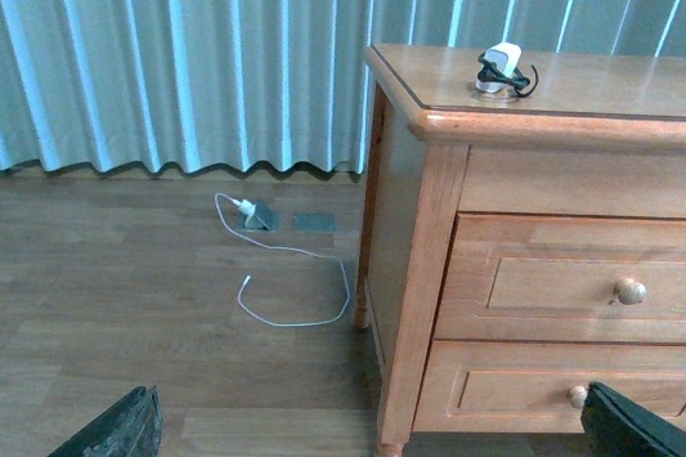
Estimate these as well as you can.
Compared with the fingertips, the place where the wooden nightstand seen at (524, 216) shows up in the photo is higher.
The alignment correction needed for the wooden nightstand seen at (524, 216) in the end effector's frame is 18.8 centimetres right and 9.8 centimetres down.
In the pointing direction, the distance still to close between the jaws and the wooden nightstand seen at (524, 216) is 37.7 centimetres.
